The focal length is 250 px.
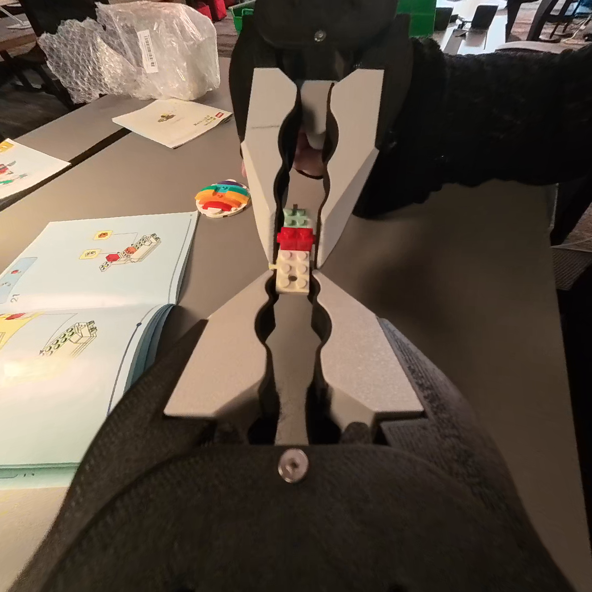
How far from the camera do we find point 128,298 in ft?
0.713

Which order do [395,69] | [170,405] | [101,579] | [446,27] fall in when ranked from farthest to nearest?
[446,27]
[395,69]
[170,405]
[101,579]

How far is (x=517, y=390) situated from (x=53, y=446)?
283 mm

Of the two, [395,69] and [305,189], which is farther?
[305,189]

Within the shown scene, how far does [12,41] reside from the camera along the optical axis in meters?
1.366

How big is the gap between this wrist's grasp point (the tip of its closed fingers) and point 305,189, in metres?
0.187

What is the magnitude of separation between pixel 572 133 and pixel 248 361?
12.62 inches

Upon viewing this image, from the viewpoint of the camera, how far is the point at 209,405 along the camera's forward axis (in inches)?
2.56

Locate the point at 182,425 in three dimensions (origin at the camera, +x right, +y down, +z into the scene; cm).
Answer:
(-2.8, 3.2, 6.1)

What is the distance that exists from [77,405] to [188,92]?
0.503 metres

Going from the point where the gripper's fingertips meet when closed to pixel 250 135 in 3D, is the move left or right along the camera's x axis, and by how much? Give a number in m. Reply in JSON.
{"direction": "left", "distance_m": 0.024}

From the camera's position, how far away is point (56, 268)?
0.240m

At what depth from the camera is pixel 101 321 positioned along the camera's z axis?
0.178 meters

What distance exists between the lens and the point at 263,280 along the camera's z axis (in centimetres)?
12.0

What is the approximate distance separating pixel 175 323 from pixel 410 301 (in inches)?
7.69

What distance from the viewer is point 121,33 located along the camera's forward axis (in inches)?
16.91

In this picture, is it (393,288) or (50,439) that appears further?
(393,288)

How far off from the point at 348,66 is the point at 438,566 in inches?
7.36

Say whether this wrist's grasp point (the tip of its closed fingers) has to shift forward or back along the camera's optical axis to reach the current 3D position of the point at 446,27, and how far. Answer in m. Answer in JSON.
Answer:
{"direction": "forward", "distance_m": 0.873}

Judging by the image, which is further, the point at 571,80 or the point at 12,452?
the point at 571,80

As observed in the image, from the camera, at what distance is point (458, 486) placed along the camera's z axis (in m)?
0.047

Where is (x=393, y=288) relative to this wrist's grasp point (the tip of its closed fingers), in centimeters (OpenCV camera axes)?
(8.4, 0.9, 6.3)

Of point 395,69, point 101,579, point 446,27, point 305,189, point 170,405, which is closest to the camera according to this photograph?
point 101,579

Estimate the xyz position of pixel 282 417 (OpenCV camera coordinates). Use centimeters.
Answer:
(-0.9, 8.0, 16.2)

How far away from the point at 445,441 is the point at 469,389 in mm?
139

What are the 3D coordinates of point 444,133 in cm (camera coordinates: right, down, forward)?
(12.8, -14.0, 21.5)

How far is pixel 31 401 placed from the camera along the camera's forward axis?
14.6 centimetres
